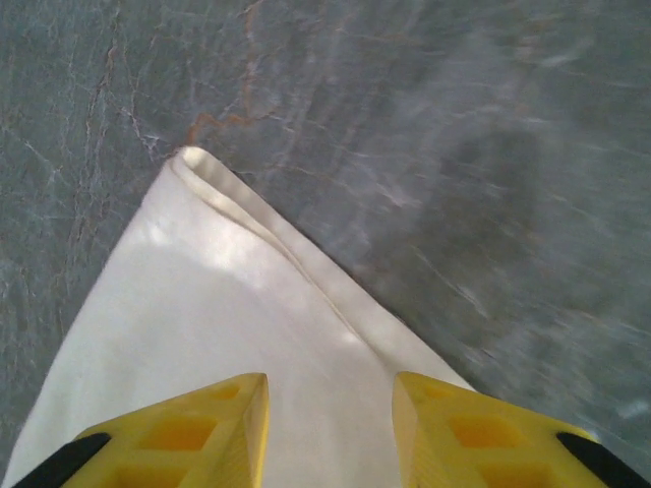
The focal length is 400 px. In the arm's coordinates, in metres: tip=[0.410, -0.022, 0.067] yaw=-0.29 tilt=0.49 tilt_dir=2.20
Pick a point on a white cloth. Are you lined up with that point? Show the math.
White cloth: pixel (211, 292)
Going straight down, the gripper lands at: (385, 320)
Error right in the picture ≈ -0.072 m
Error up in the picture ≈ 0.003 m
Picture right, in the arm's axes = (cos(yaw), sin(yaw)) = (cos(-0.29), sin(-0.29)) = (0.958, -0.286)
Picture up, in the arm's axes = (-sin(yaw), cos(yaw)) = (0.286, 0.958)
Move = error right * picture right + error up * picture up = -0.072 * (0.958, -0.286) + 0.003 * (0.286, 0.958) = (-0.068, 0.023) m
Goal = tip + move = (0.410, -0.022) + (-0.068, 0.023) = (0.342, 0.001) m
Length of the move = sqrt((-0.068)^2 + 0.023^2) = 0.072 m
Lined up (within 0.02 m)? 0.072 >= 0.02, so no
